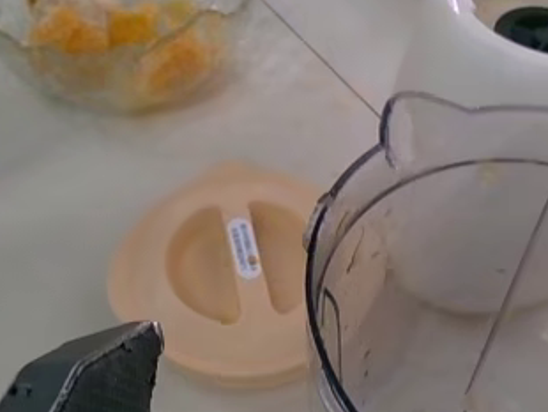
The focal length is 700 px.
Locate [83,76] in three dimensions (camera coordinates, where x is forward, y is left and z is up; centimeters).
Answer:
(40.4, 10.4, 7.0)

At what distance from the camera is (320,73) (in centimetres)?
48.9

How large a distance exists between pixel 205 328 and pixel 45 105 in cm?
20.9

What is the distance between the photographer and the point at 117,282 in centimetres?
35.0

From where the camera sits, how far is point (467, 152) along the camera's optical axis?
0.203 m

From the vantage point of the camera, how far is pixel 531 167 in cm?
20.7

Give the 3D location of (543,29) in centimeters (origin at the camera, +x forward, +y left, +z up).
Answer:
(30.9, -11.9, 7.8)

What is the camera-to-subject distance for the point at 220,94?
469mm

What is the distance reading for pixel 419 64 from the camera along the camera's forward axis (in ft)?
1.021

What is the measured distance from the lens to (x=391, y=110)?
192mm

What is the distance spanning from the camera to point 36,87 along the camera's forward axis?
1.458 ft

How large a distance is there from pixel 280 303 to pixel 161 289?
0.059 meters

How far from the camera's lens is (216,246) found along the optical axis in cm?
36.5

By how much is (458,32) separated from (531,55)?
3.2 centimetres

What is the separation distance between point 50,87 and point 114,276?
135 millimetres

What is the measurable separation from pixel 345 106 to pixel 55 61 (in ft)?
0.593

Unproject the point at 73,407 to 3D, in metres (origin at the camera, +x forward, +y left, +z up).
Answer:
(0.070, 0.020, -0.020)
